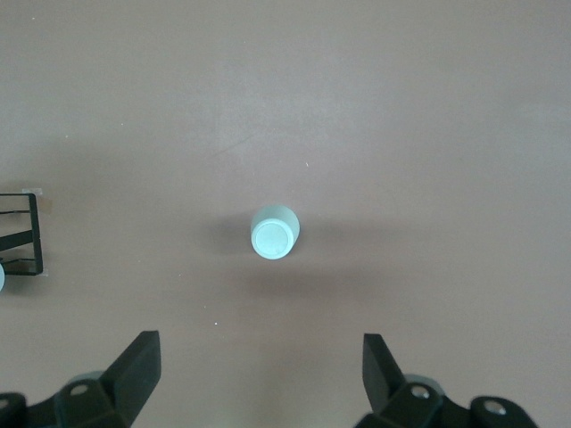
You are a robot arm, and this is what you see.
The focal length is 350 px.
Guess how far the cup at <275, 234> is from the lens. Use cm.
46.1
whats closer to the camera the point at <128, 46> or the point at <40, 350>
point at <128, 46>
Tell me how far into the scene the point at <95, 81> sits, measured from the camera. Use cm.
51.2
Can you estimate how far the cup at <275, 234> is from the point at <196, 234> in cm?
15.4
